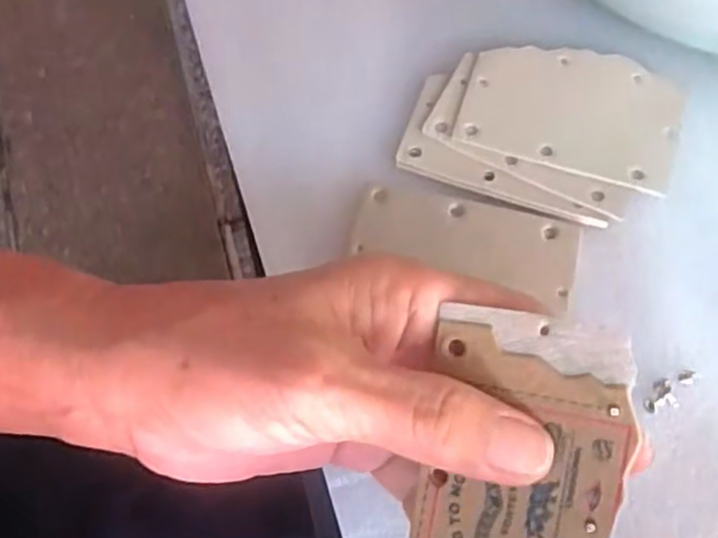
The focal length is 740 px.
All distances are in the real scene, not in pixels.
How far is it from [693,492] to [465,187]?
0.137 m

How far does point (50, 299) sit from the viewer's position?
8.50 inches

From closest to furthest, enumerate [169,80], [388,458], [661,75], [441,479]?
1. [441,479]
2. [388,458]
3. [661,75]
4. [169,80]

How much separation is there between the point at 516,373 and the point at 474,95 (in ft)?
0.466

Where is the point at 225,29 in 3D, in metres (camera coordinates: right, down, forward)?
(-0.055, -0.099, 0.319)

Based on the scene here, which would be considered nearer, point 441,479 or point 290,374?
point 290,374

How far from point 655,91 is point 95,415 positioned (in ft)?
0.781

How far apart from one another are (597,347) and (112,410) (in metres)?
0.131

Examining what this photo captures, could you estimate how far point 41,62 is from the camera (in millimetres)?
1242

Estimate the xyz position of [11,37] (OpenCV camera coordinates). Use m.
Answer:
(-0.553, -0.368, 1.243)

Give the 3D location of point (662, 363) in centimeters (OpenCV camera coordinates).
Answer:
(11.0, 3.4, 25.7)

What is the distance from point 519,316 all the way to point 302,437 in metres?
0.065

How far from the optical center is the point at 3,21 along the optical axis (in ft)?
4.129

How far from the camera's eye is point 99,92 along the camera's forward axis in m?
1.236

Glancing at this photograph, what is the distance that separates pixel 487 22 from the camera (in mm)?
308

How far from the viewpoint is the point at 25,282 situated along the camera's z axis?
0.737ft

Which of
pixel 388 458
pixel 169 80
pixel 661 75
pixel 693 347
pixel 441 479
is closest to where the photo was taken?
pixel 441 479

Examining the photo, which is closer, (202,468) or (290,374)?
(290,374)

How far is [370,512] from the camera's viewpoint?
9.54 inches

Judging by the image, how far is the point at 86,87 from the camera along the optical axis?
123.9cm

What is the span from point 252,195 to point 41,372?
10.9 centimetres

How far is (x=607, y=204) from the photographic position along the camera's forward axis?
278mm
